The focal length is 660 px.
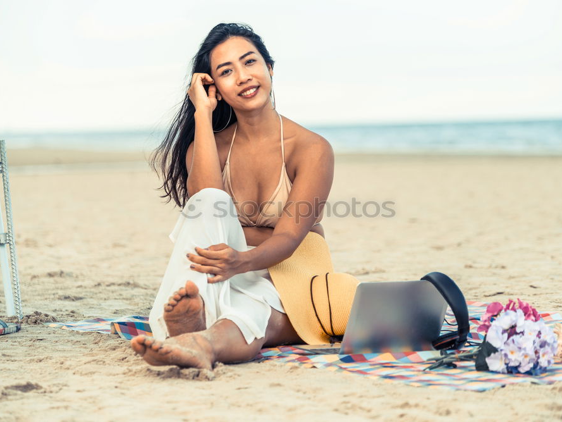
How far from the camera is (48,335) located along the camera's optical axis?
10.9ft

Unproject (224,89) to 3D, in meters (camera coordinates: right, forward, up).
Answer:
(-0.28, 3.27, 0.60)

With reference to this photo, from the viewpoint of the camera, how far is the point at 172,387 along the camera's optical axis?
235 cm

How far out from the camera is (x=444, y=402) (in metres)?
2.13

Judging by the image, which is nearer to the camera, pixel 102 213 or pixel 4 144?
pixel 4 144

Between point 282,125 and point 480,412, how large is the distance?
181 centimetres

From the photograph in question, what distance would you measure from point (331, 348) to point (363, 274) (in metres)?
2.10

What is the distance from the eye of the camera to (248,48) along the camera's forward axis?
3273 mm

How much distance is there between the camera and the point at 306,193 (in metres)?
3.11

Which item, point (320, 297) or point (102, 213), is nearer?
point (320, 297)

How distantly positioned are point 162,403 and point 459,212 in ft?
23.4

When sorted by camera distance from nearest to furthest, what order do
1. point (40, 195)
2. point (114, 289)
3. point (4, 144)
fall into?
point (4, 144), point (114, 289), point (40, 195)

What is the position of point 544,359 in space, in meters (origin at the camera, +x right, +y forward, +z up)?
(0.97, 2.40, -0.54)

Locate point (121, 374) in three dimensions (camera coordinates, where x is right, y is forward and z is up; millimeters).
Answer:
(-622, 2575, -637)

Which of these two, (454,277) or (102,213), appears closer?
(454,277)

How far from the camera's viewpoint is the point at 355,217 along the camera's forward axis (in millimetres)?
9059

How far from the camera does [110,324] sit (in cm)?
351

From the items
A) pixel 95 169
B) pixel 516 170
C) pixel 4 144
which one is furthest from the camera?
pixel 95 169

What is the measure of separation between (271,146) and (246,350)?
1105mm

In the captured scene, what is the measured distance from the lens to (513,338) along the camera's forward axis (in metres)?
2.37

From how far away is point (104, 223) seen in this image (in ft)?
27.5

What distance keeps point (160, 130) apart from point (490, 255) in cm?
312

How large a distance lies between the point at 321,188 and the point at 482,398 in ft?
4.30
